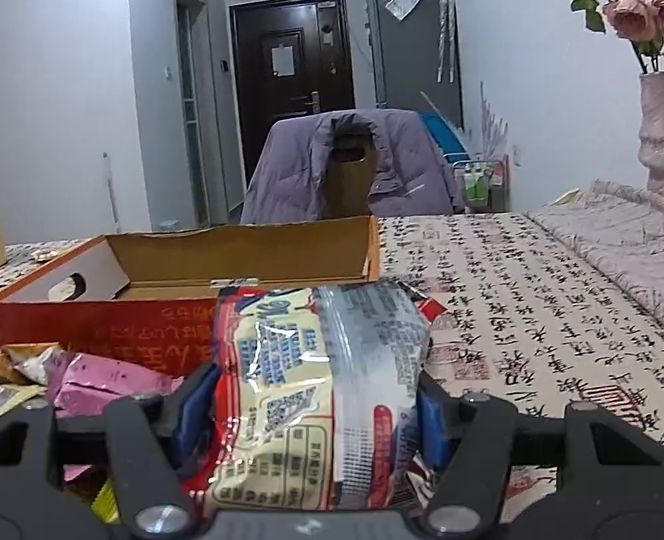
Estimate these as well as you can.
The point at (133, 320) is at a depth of 33.4 centimeters.
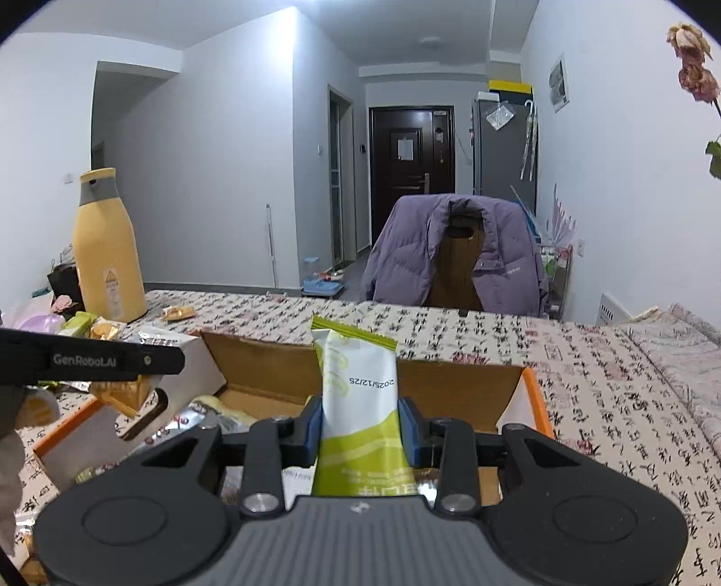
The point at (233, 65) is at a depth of 214.8 centimeters.
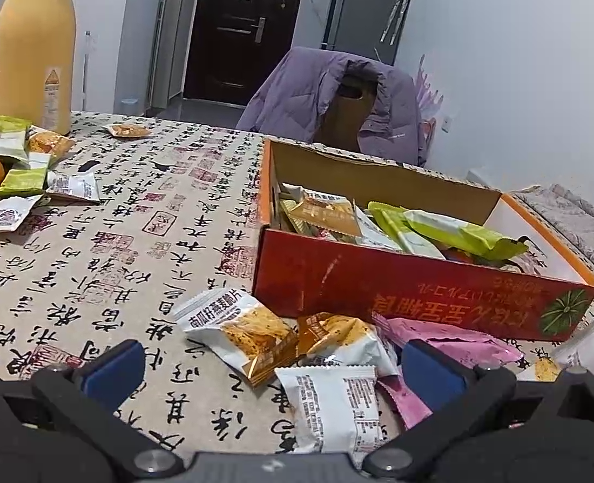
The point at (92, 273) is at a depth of 28.2 centimeters.
